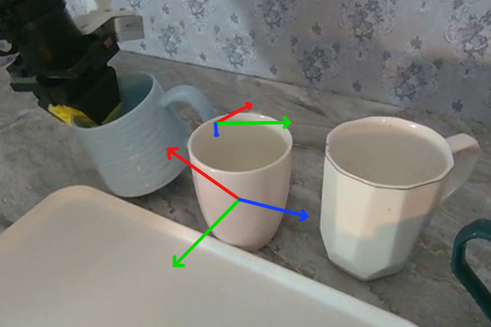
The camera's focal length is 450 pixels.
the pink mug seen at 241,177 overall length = 4.6 inches
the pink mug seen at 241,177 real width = 3.0 inches
